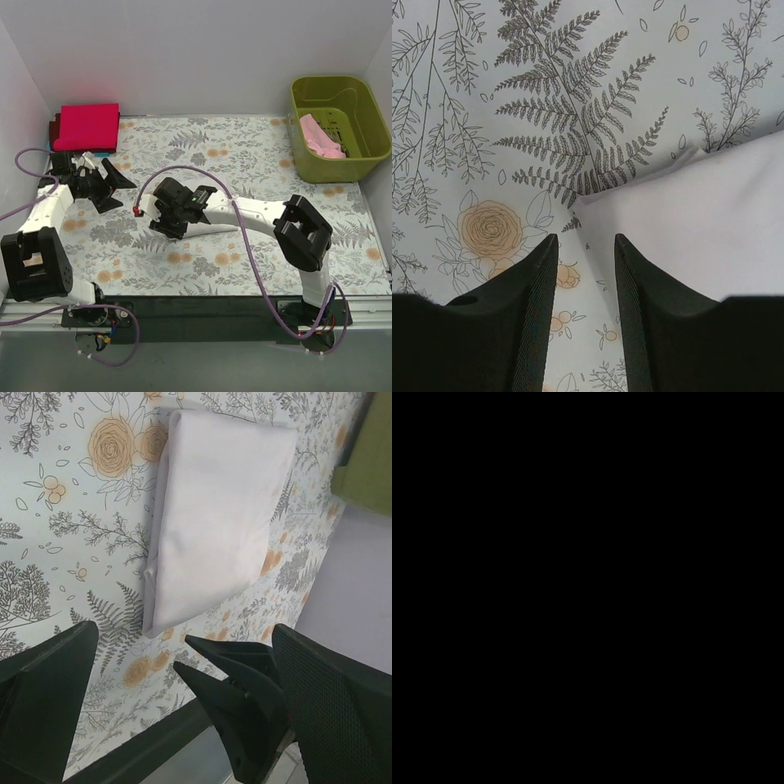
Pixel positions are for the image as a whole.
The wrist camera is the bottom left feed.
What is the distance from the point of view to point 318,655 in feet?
0.337

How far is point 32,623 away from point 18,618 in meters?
0.013

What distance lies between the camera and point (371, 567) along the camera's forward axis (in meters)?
0.803

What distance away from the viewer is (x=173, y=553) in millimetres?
301

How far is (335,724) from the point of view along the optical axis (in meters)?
0.087

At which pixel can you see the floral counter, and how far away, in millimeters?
[11,514], 184 millimeters

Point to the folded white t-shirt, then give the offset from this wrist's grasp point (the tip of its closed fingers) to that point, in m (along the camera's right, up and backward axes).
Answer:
(216,514), offset (0.027, 0.093, -0.177)

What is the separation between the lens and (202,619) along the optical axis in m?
0.433

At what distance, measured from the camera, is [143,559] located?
0.293 meters

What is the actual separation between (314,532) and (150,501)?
0.502 metres

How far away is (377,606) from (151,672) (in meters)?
0.665

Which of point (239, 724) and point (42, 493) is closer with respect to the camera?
point (42, 493)

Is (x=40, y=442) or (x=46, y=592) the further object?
(x=46, y=592)

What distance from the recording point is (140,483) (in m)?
0.253

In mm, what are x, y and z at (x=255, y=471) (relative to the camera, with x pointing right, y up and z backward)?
(65, 127, -349)

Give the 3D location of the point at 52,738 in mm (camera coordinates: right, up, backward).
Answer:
(-47, -49, -101)

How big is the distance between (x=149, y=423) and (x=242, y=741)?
0.249 metres

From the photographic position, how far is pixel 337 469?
616 mm

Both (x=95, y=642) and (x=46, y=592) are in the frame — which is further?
(x=46, y=592)
